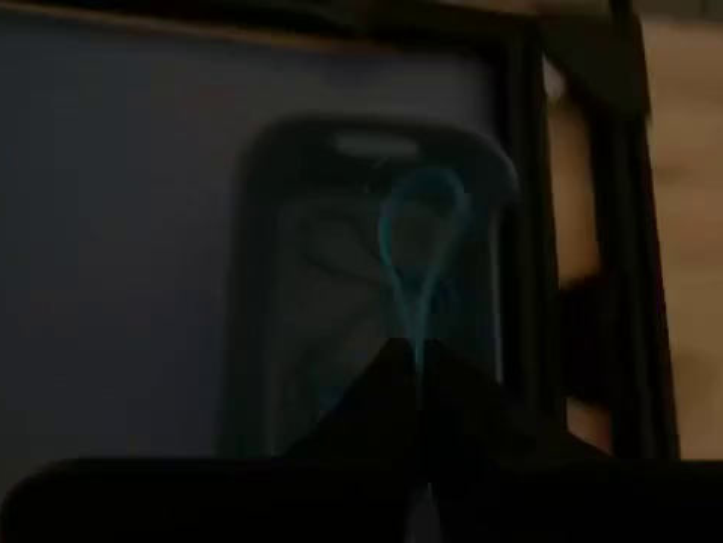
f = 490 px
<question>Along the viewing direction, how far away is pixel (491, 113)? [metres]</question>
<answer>Approximately 0.257 metres.</answer>
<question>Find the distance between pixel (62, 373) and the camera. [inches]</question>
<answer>Looks like 8.0 inches.</answer>
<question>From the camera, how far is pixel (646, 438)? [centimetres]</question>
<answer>About 20.9 centimetres from the camera.</answer>
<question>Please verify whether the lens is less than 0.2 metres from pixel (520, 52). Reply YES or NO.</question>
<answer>NO</answer>
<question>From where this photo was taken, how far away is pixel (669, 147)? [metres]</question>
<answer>It's 0.264 metres away.</answer>
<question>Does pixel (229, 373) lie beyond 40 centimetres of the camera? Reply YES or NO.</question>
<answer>NO</answer>
